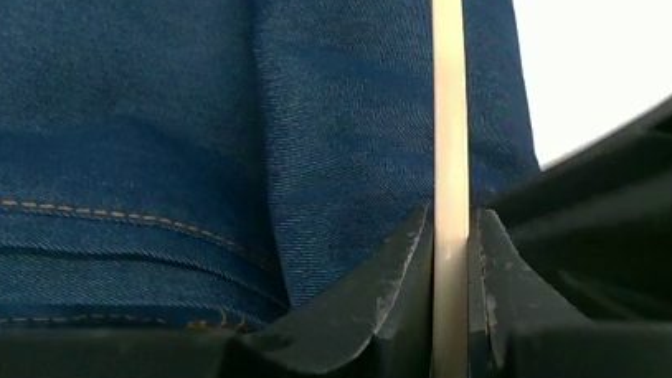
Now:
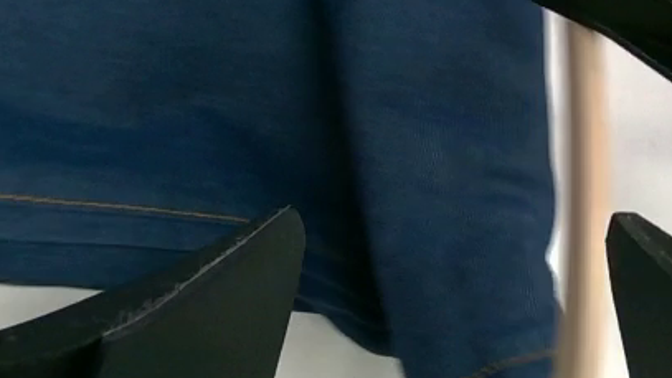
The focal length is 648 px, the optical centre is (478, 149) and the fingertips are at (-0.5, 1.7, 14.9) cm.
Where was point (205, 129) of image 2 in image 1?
[130, 135]
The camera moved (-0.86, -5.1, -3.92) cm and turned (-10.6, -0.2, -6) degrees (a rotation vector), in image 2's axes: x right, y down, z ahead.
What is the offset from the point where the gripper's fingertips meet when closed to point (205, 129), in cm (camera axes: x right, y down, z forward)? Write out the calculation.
Match in image 1: (130, 135)
Lens distortion: small
Corrected for the turn = (130, 135) rotated by (10.6, 0.2, 6) degrees = (133, -24)
Parallax in y = -24 - 129 = -153 px
Pixels from centre = -24 - 149 = -173 px
Depth = (focal length · move down - pixels from centre · move ahead) / parallax = (648 · (-5.1) - (-173) · (-3.92)) / (-153) = (-3304.8 - 678.16) / (-153) = -3982.96 / (-153) = 26.0 cm
Right of the camera = (x - centre x) · depth / focal length = (205 - 478) · 26.0 / 648 = -11.0 cm
Down from the camera = (y - centre y) · depth / focal length = (129 - 149) · 26.0 / 648 = -0.8 cm
Offset = (right, down, depth) - fingertips = (-11.0, -0.8, 26.0) - (-0.5, 1.7, 14.9) = (-10.5, -2.5, 11.1) cm
Between the fingers? no
